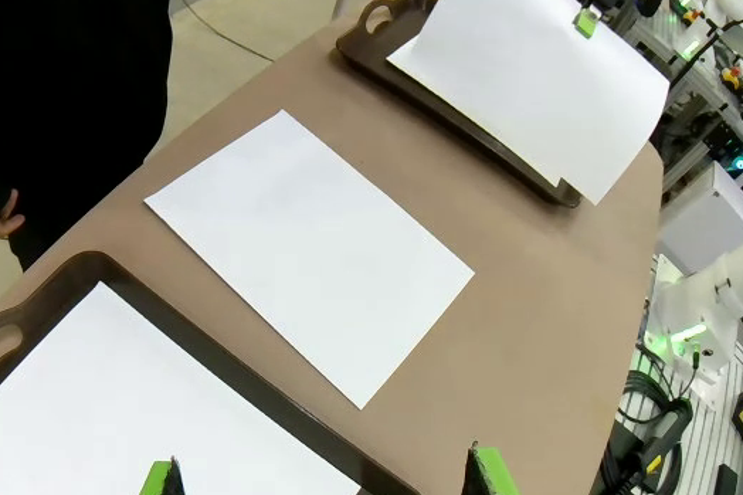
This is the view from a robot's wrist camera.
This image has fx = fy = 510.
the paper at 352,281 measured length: 11 inches
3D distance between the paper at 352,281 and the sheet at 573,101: 14 inches
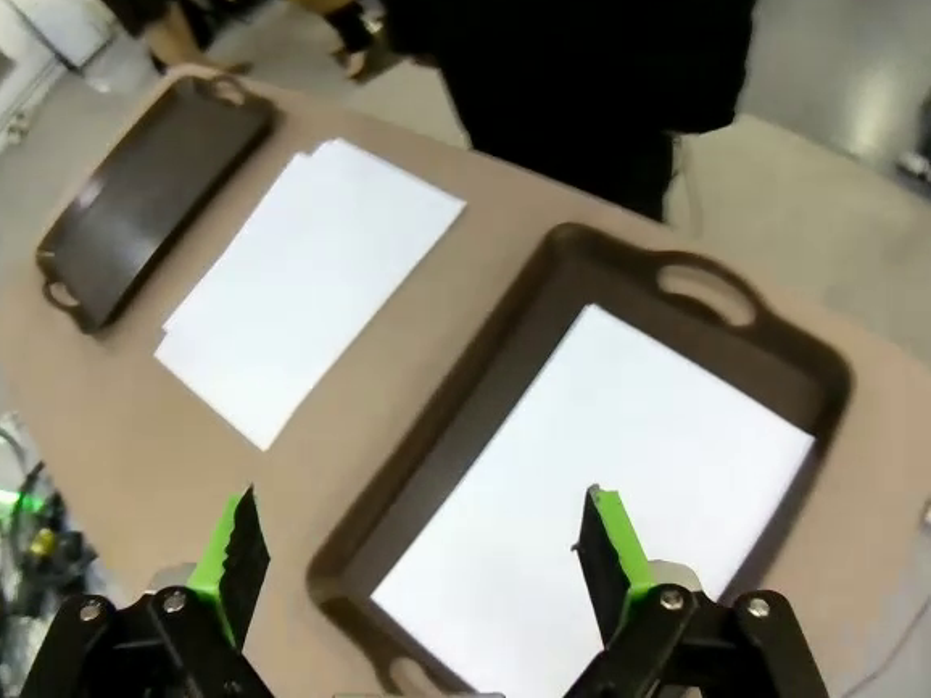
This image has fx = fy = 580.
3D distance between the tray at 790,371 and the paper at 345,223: 18 inches
